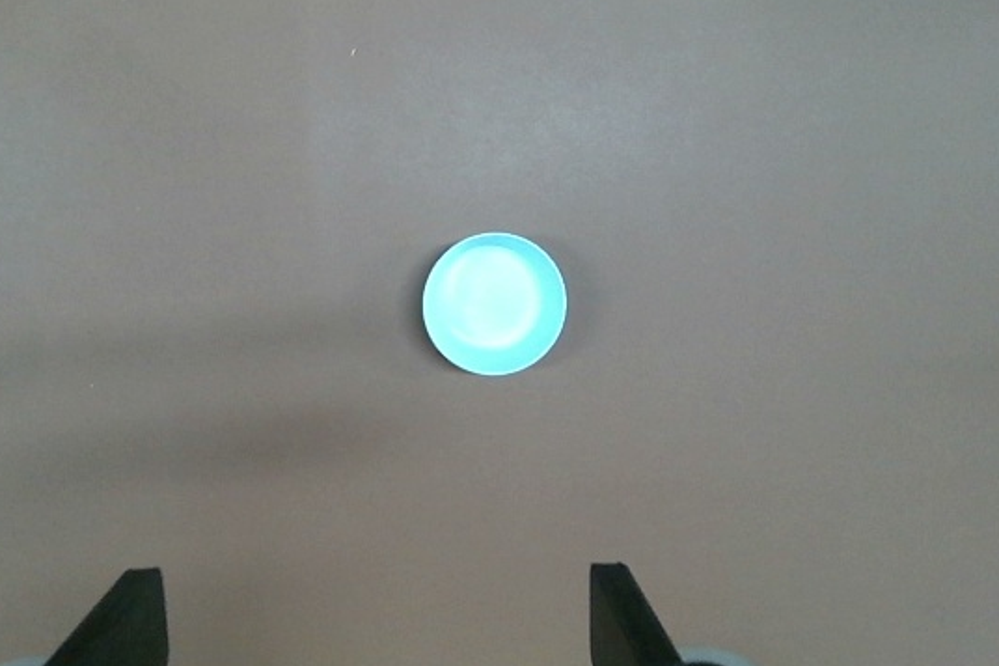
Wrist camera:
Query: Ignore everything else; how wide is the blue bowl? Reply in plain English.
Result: roughly 12.2 centimeters
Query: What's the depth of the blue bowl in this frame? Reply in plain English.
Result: Close to 63.9 centimeters.
